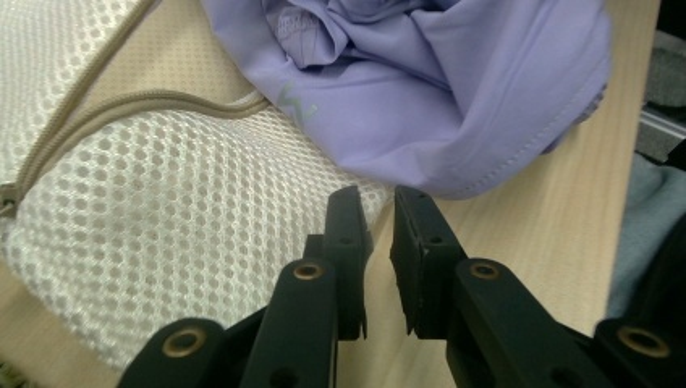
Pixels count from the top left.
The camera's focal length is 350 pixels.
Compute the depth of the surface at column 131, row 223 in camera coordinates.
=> 10 cm.
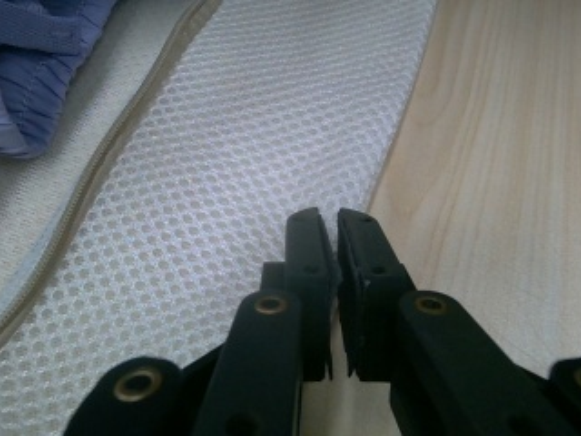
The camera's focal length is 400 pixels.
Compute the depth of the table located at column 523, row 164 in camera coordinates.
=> 14 cm.
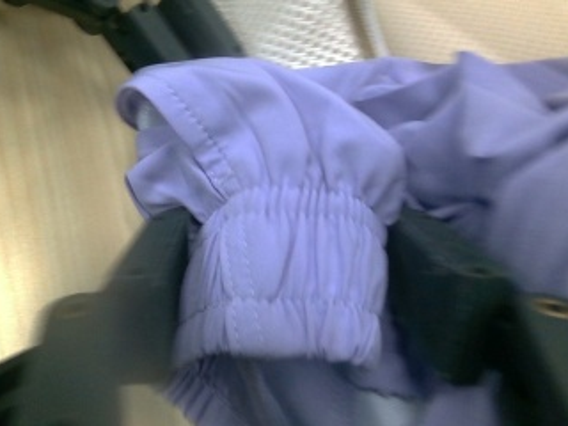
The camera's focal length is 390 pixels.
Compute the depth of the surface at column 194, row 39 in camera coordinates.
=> 11 cm.
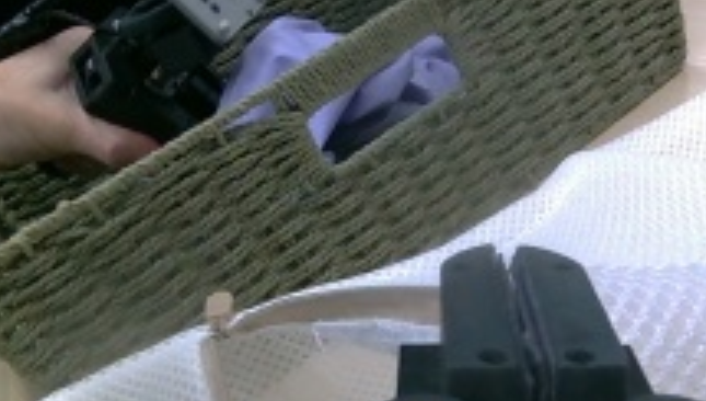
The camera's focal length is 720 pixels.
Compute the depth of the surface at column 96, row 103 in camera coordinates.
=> 39 cm.
